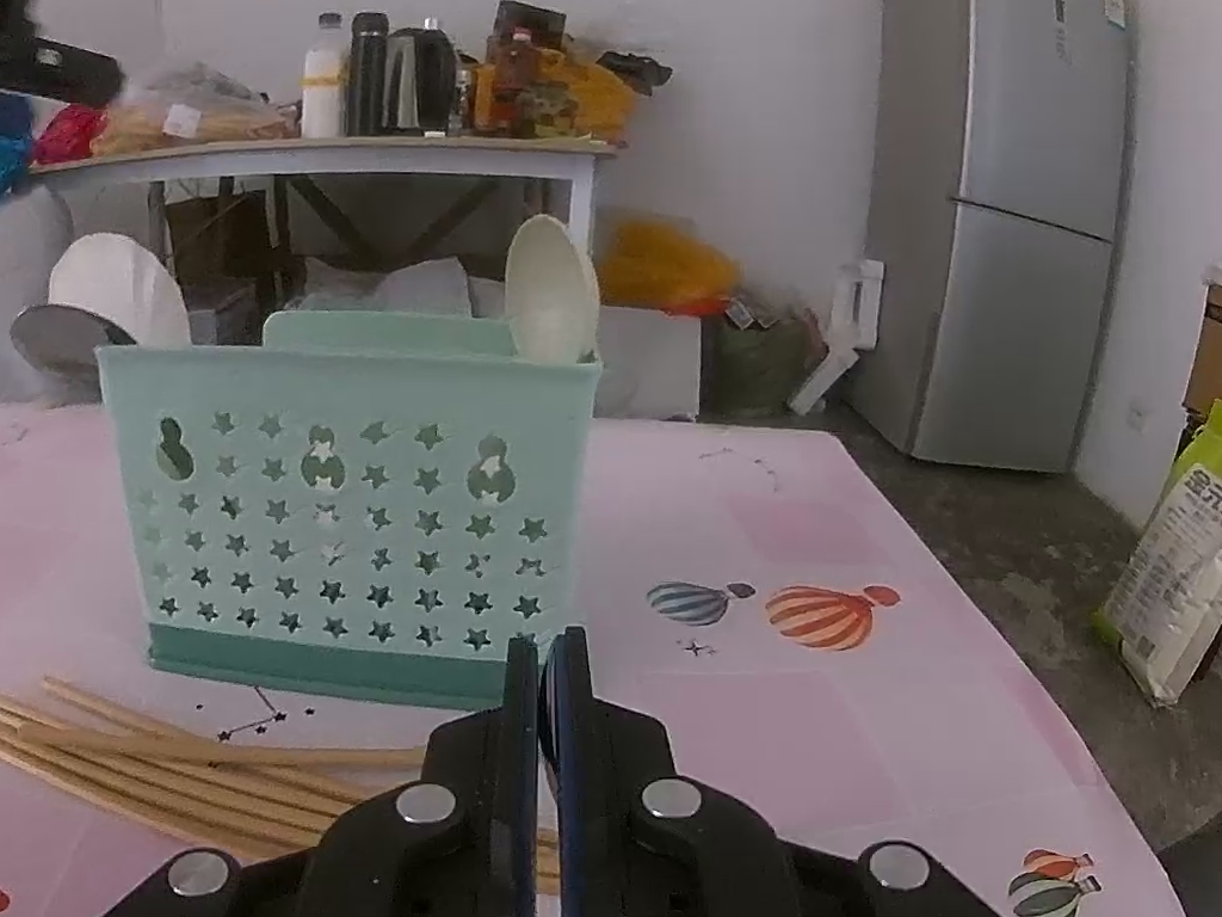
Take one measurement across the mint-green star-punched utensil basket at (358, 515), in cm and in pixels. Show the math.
Actual size ≈ 15.6 cm
Edge pixels: (310, 693), (357, 313)
Size in the image = √((357 − 310)² + (693 − 313)²) = 383 px
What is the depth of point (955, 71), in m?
1.461
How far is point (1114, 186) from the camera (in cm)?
145.5
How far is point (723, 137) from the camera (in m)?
2.053
